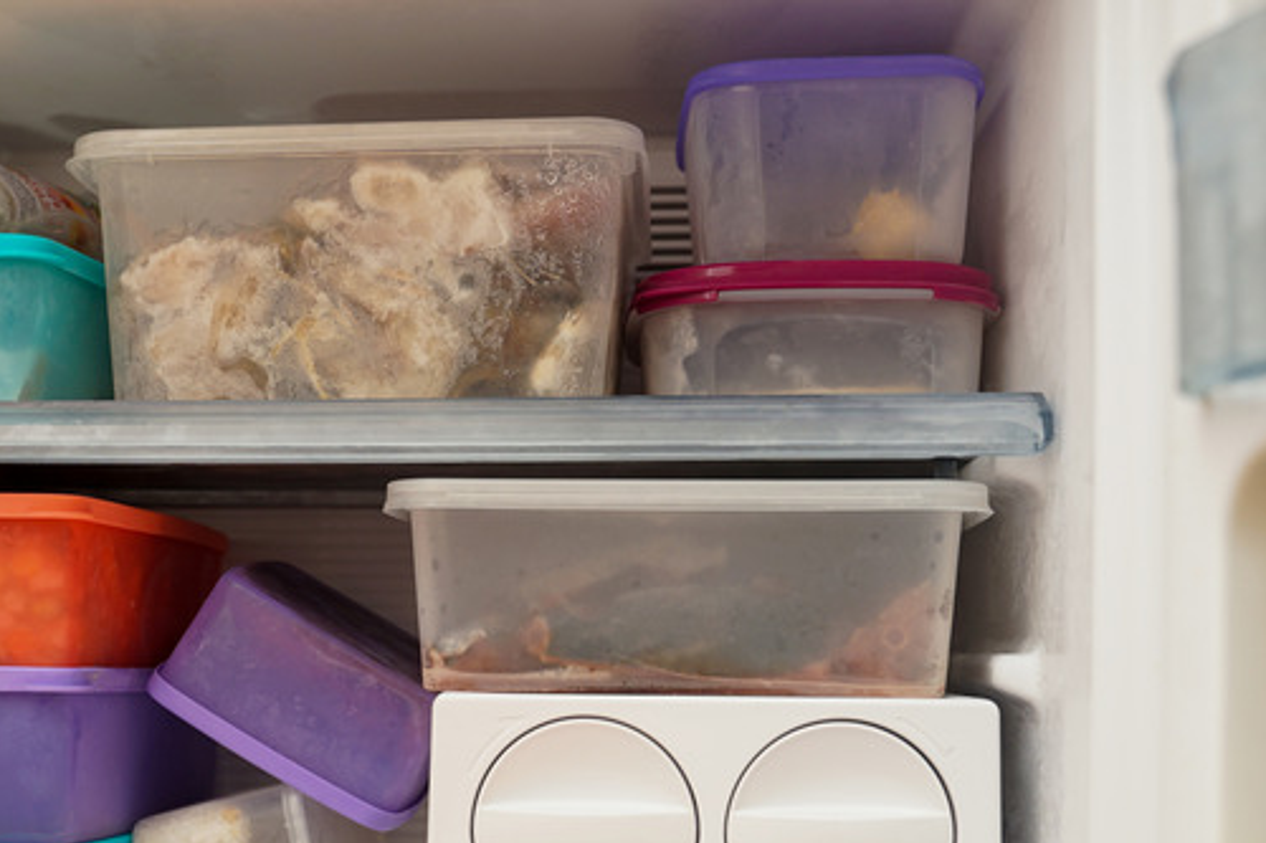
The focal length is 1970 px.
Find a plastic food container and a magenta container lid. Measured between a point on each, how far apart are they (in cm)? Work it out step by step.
Plastic food container: at (684, 586), depth ≈ 65.1 cm
Magenta container lid: at (816, 282), depth ≈ 65.3 cm
Gap across the image ≈ 11.0 cm
Depth gap = 65.3 − 65.1 = 0.2 cm
Straight-line distance = √(gap across the image² + depth gap²) = √(11.0² + 0.2²) = 11.0 cm
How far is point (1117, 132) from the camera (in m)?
0.581
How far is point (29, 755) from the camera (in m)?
0.682
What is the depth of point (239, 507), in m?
0.873
